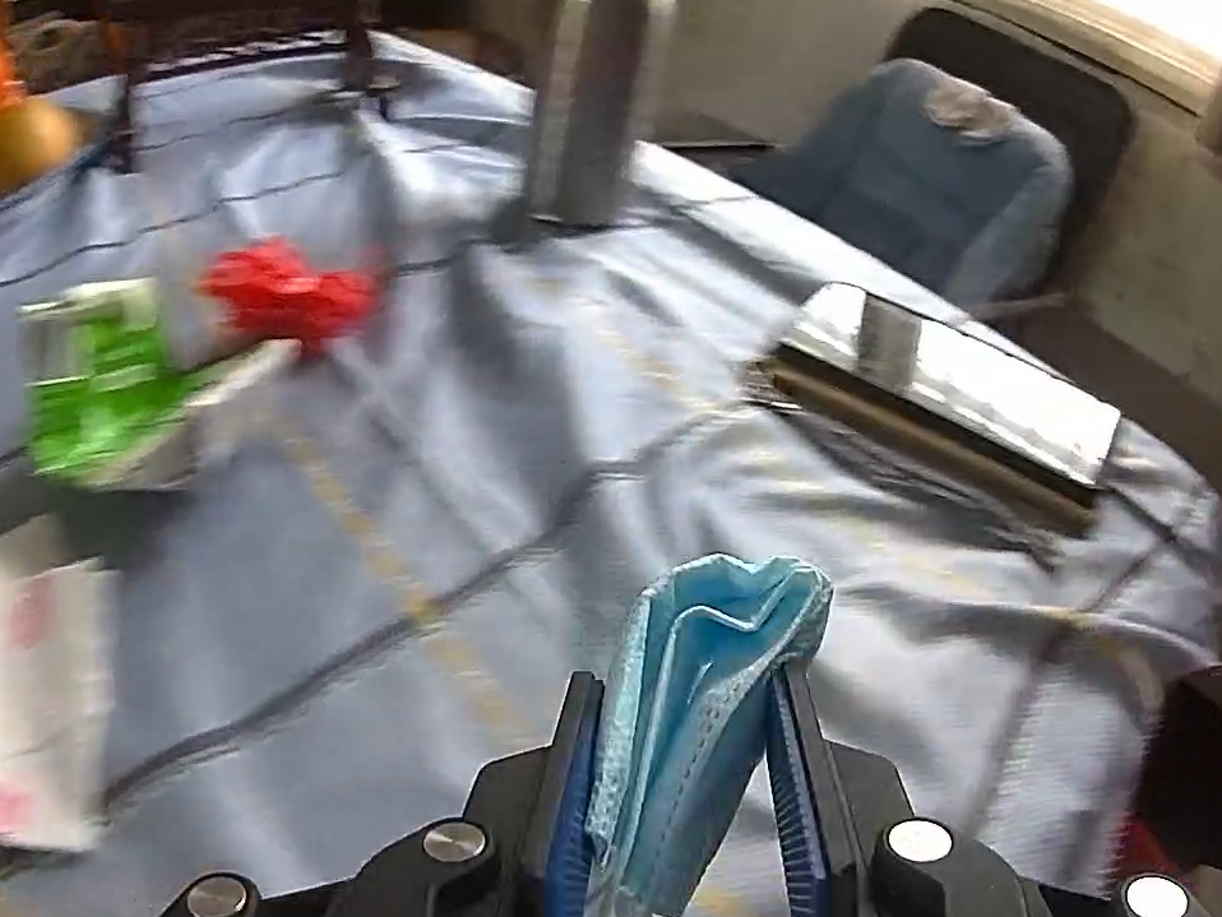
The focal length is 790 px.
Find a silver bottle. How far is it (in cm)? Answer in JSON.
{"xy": [612, 21], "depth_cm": 35.9}
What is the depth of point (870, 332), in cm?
36.2
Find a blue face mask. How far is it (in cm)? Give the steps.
Pixel: (712, 631)
Edges: (604, 698), (752, 771)
Span in the image = √((752 - 604)² + (771 - 698)²) = 165 px
Real span ≈ 2.5 cm
Depth = focal length · real span / span in the image = 790 · 2.5 / 165 = 12.0 cm
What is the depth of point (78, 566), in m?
0.195
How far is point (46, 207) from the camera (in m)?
0.357
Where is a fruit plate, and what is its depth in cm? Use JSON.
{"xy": [96, 147], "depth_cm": 39.2}
